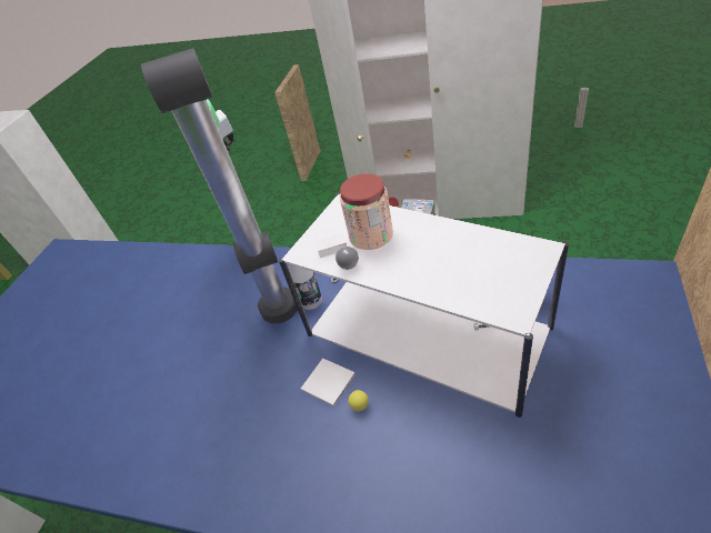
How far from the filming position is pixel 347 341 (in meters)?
1.087

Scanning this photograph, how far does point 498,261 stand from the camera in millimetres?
859

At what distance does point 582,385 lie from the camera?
929 millimetres

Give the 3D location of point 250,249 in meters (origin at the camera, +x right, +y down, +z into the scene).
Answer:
(-0.216, -0.035, 1.009)

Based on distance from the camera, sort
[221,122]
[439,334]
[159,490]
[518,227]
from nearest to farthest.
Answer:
[159,490] → [439,334] → [221,122] → [518,227]

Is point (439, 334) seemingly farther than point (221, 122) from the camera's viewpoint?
No

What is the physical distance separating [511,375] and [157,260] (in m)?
1.014

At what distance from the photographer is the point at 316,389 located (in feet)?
3.317

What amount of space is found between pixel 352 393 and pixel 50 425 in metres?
0.676

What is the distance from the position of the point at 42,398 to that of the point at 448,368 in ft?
3.024

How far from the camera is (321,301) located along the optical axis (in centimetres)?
119.2

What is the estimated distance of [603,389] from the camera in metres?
0.917

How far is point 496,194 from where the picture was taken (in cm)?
256.4

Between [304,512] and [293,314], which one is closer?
[304,512]

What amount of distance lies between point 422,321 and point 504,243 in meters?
0.288

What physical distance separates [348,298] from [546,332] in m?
0.446

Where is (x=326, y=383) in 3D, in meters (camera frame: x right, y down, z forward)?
(-0.061, 0.242, 1.016)

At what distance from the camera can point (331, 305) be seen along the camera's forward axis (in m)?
1.169

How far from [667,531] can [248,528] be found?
66.7 centimetres

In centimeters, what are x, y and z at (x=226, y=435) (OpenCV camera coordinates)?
(-25.9, 33.9, 98.2)

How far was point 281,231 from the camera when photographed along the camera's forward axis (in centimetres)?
289.4

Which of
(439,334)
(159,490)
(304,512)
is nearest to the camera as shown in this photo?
(304,512)
